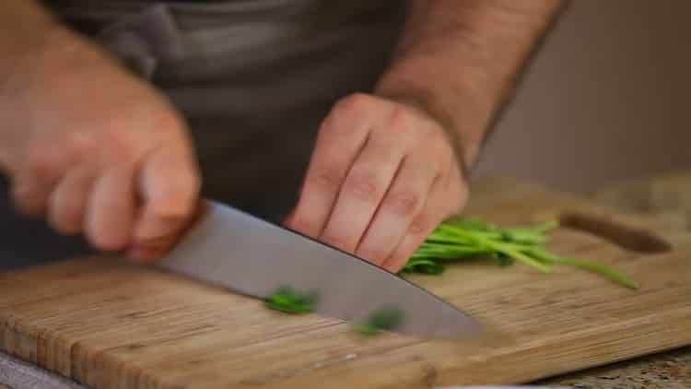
Work out how far the chopped herb piece at column 291, row 300 is from the camera's viewpoint.
1: 42.8in 2: 69.4in 3: 112.5in 4: 182.3in
Answer: 1
Which is the more distant of pixel column 102, row 5 and the chef's knife?
1: the chef's knife 2: pixel column 102, row 5
Answer: 2
Tell me which of pixel column 496, row 320 and pixel column 245, row 137 sits nearer to the lens.
1: pixel column 245, row 137 2: pixel column 496, row 320
Answer: 2
Does pixel column 146, row 147 sit beyond the 50in mark from the camera?
1: No 2: Yes
Answer: 1
Could you tell me how far apart pixel column 102, row 5 and the chopped herb piece at column 291, row 300 really are?
1: 25.7in 2: 12.0in
Answer: 2
Compute the norm of the vector from pixel column 146, row 147 to the chef's knife at column 307, row 270.
1: 6.0in 2: 8.9in
Answer: 1
